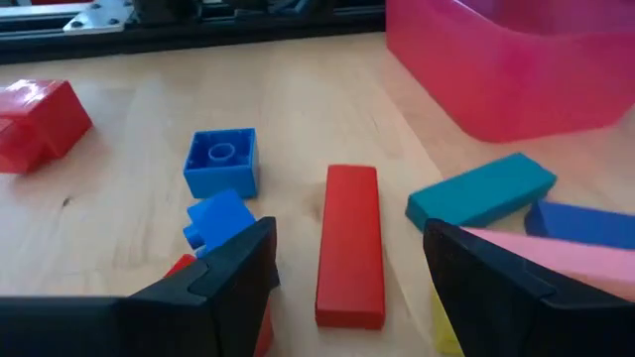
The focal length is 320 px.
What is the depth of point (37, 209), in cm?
16.1
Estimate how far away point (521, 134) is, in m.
0.194
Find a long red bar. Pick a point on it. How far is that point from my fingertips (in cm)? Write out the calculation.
Where the fingertips would meet: at (349, 238), depth ≈ 11.0 cm
Long red bar: at (349, 243), depth ≈ 12.9 cm
Forward = object depth - fingertip depth = 12.9 - 11.0 = 1.9 cm
Right of the fingertips ≈ 0.2 cm
Down from the fingertips ≈ 0.6 cm
Straight-line distance = √(forward² + right² + down²) = √(1.9² + 0.2² + 0.6²) = 2.0 cm
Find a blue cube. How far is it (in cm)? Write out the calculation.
Position in the image: (220, 164)
Opposite edges: (185, 163), (257, 163)
Apparent size = 257 - 185 = 72 px
Physical size ≈ 3.4 cm
Distance from the camera = focal length · physical size / apparent size = 320 · 3.4 / 72 = 15.1 cm
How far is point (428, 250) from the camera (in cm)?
10.4
